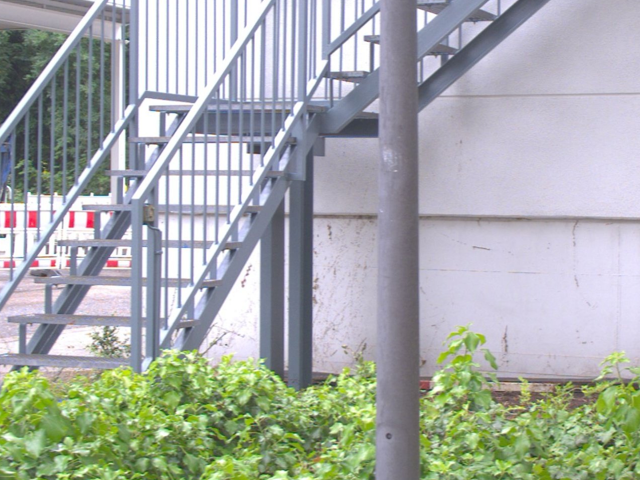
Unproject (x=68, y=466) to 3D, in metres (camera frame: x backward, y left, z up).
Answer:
(-5.51, 0.80, -0.72)

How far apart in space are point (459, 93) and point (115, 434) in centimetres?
501

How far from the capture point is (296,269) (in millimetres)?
11242

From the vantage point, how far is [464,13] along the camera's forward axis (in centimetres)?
956

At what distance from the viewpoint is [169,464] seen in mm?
5900

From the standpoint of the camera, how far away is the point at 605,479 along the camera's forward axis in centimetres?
574

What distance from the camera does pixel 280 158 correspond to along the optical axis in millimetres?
9135

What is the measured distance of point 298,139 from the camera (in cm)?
935

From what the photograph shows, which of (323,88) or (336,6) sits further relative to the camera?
(336,6)

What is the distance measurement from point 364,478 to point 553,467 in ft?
2.17

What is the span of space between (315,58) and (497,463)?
19.4ft

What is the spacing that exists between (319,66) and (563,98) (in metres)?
1.63

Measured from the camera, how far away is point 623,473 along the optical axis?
17.5 feet

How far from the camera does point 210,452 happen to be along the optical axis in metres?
6.13

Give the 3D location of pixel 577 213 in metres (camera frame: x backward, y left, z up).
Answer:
(-10.48, -1.57, 0.16)

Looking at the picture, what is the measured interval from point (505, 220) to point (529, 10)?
4.34 ft

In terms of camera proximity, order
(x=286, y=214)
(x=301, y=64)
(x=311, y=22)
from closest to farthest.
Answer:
(x=311, y=22) < (x=286, y=214) < (x=301, y=64)

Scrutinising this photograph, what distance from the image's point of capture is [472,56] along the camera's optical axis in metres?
10.5

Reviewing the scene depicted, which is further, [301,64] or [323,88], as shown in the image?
[301,64]

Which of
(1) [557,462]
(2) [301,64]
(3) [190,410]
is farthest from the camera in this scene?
(2) [301,64]

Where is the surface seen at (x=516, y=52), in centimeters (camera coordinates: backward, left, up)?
(-1065, -122, 115)

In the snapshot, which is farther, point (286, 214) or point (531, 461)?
point (286, 214)

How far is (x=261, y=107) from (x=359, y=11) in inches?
34.9
